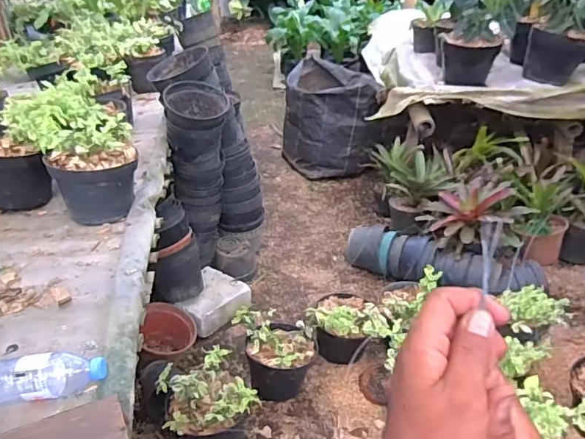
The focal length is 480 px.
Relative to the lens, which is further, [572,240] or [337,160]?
[337,160]

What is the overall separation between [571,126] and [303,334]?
1476mm

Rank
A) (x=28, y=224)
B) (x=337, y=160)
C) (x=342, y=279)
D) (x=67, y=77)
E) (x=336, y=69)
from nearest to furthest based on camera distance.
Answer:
(x=28, y=224), (x=67, y=77), (x=342, y=279), (x=337, y=160), (x=336, y=69)

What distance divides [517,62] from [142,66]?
1.506 meters

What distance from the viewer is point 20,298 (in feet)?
2.458

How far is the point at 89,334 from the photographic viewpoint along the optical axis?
0.663 m

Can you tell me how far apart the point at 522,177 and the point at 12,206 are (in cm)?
154.0

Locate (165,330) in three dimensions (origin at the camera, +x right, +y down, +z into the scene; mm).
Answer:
(-345, 302, 1268)

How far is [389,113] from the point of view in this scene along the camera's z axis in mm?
1955

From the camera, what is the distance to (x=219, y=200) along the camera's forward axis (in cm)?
147.9

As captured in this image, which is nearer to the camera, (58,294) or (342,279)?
(58,294)

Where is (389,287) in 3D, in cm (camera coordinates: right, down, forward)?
(26.7, 19.2, 133.0)

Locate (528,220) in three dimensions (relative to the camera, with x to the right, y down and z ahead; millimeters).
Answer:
(774, 9, 1629)

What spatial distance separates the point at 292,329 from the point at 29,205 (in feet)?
2.213

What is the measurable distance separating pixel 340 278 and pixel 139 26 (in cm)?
137.6

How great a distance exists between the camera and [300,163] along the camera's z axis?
7.354 feet

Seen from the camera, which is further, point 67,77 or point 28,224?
point 67,77

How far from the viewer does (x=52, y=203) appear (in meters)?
1.081

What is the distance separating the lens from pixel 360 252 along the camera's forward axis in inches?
62.48

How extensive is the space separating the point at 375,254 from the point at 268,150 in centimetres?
114.3

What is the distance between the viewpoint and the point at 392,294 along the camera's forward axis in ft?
4.296

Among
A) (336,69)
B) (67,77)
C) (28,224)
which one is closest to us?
(28,224)

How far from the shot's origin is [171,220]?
1226 millimetres
